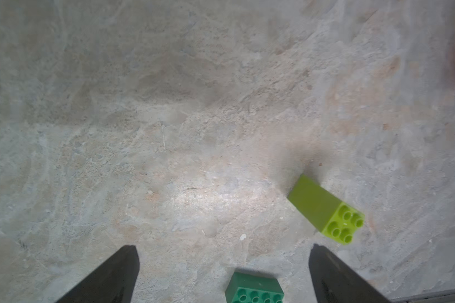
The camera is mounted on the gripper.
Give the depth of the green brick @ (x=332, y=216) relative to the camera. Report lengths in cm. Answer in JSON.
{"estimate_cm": 15.3}
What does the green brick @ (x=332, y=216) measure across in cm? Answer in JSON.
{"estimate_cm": 3.0}
